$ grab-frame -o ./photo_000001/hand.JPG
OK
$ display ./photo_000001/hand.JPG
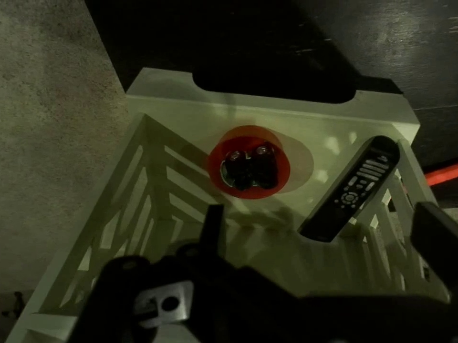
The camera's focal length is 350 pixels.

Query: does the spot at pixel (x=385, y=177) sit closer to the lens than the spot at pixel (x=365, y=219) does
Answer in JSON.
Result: {"result": true}
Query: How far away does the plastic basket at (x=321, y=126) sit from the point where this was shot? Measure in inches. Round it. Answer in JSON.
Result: {"result_in": 20}
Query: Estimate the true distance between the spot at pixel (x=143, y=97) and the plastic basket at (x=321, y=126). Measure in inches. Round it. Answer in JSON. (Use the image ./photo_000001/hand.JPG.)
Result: {"result_in": 10}
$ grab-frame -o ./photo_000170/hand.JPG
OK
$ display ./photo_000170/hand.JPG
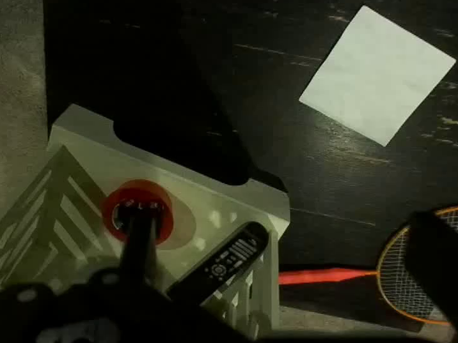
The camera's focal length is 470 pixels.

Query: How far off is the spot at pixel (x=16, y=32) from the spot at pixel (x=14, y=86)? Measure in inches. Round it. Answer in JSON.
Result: {"result_in": 6}
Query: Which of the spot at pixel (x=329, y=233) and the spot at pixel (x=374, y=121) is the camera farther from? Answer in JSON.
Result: {"result": "spot at pixel (x=329, y=233)"}
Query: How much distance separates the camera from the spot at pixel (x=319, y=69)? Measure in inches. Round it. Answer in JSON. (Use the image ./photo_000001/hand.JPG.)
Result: {"result_in": 21}
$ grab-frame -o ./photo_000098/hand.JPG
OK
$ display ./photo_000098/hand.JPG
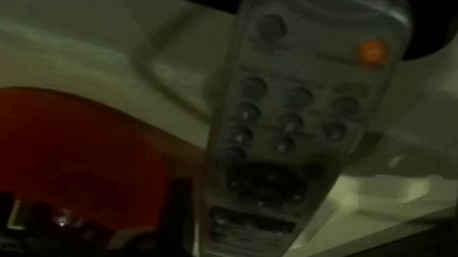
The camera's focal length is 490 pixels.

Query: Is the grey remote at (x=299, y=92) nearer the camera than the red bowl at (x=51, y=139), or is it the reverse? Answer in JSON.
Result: {"result": "grey remote"}
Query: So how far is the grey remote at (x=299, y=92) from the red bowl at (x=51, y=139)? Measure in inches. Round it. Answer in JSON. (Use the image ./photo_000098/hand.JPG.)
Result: {"result_in": 4}
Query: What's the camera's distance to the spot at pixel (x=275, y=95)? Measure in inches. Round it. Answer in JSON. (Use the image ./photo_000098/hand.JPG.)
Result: {"result_in": 5}
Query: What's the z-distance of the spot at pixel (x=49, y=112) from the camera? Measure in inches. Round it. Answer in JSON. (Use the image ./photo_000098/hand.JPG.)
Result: {"result_in": 7}
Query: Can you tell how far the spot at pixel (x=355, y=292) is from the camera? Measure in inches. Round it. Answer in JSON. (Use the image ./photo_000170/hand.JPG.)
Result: {"result_in": 38}
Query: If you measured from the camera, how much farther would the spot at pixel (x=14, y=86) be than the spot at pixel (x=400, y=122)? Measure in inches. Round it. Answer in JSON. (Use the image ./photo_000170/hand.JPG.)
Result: {"result_in": 20}
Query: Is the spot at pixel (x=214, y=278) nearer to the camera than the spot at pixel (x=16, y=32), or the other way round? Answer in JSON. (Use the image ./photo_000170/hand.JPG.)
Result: {"result": "spot at pixel (x=214, y=278)"}
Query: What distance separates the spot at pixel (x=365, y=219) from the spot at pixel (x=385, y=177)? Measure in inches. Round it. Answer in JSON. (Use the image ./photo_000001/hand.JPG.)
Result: {"result_in": 4}
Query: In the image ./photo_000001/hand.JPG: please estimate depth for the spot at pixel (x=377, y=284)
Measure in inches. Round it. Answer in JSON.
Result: {"result_in": 21}
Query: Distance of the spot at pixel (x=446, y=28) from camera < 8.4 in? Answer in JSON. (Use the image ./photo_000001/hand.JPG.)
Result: {"result": false}
